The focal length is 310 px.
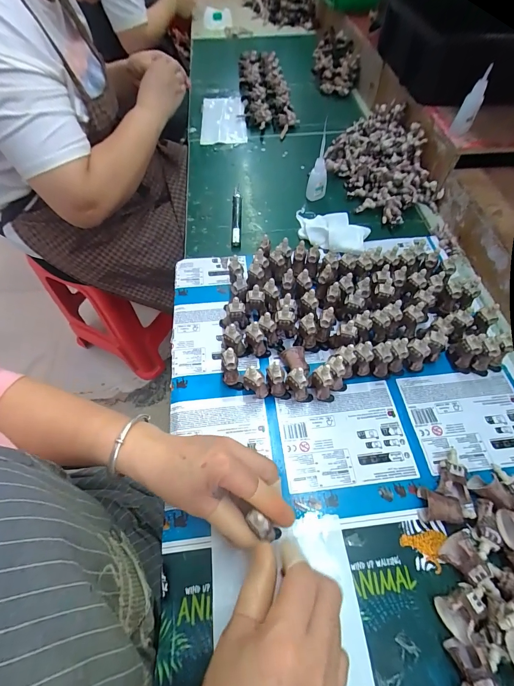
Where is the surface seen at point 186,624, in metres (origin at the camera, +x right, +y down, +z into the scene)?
(-0.058, 0.233, 0.259)

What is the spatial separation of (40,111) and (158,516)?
58.9 centimetres

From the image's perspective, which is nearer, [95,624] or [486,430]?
[95,624]

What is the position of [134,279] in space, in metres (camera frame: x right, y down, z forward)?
(-0.300, -0.154, 0.768)

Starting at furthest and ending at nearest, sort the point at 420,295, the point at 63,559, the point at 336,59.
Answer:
the point at 336,59 > the point at 420,295 > the point at 63,559

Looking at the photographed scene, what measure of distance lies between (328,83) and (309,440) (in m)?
0.83

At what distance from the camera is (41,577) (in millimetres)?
160

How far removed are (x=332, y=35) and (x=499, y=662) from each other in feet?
3.61

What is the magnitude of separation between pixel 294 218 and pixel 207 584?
50.5 cm

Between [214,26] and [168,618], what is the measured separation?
4.794ft

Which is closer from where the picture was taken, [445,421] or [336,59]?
[445,421]

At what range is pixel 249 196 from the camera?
0.56 meters

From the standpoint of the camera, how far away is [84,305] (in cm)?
116.9

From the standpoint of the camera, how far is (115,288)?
768 millimetres

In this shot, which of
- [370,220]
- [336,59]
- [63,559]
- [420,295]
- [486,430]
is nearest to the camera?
[63,559]

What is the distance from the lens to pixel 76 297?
3.800 feet

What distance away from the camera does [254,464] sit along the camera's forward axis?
0.27m

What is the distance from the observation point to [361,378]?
376 mm

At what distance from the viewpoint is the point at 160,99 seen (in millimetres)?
579

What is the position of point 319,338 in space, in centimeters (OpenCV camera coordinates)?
(7.8, -0.5, 38.9)

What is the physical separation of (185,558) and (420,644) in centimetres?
20.6

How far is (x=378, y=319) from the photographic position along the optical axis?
370mm
